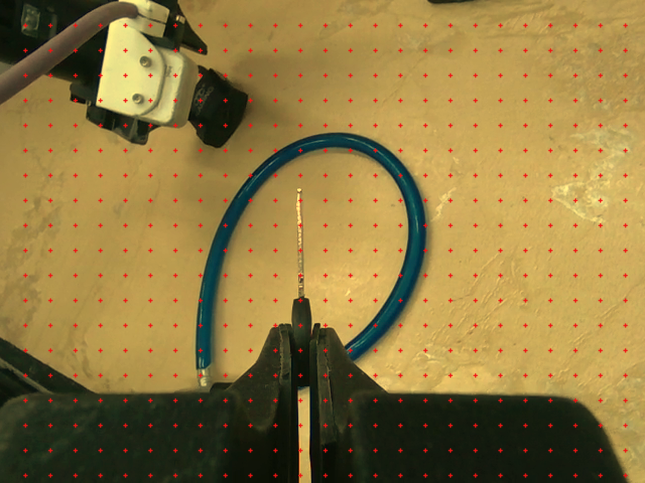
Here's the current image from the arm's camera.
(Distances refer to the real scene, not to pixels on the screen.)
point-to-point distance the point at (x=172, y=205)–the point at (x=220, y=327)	136 mm
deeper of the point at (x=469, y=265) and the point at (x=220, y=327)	the point at (x=220, y=327)
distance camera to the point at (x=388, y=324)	291 mm
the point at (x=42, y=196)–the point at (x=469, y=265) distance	508 mm
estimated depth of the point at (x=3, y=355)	496 mm
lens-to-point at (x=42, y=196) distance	528 mm
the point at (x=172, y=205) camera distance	421 mm
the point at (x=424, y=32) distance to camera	337 mm
